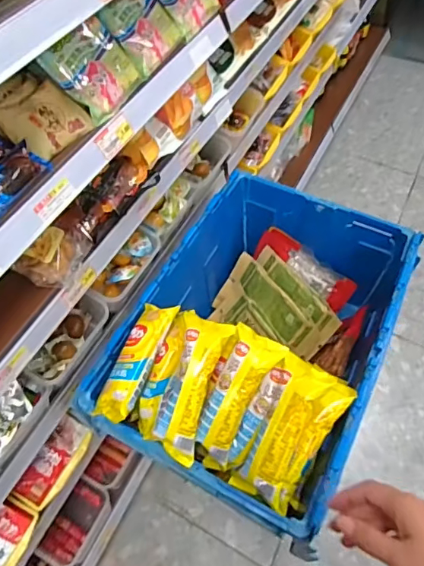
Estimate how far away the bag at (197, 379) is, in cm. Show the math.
Edges: (212, 321), (169, 456)
Real span ~ 21.8 cm
Apparent span = sqrt((212 - 169)**2 + (456 - 321)**2) = 142 px
Focal length ~ 470 px
Depth = focal length * real span / apparent span = 470 * 21.8 / 142 = 72.2 cm
